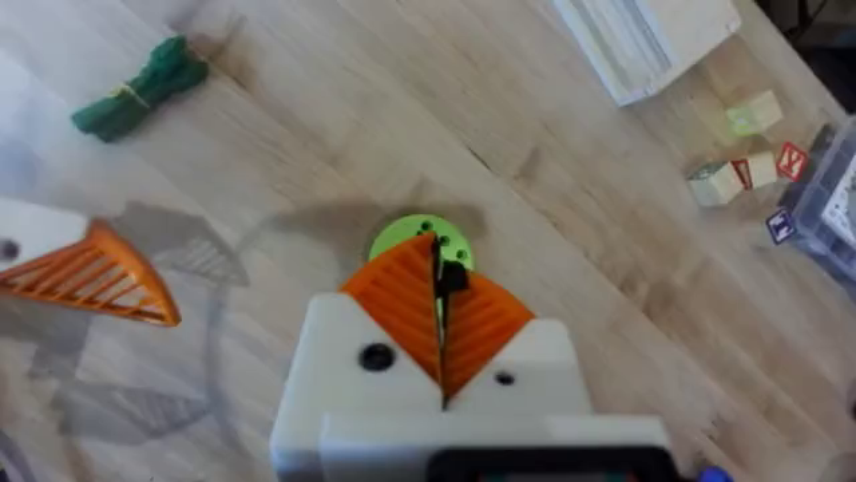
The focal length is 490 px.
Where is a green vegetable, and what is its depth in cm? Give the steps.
Position in the image: (141, 89)
Opposite edges: (92, 134), (193, 52)
Size in pixels = √((193 - 92)² + (134 - 52)²) = 130 px
Real size ≈ 9.1 cm
Depth = focal length · real size / size in pixels = 490 · 9.1 / 130 = 34.3 cm
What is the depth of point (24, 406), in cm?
35.8
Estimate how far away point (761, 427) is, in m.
0.512
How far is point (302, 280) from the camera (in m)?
0.399
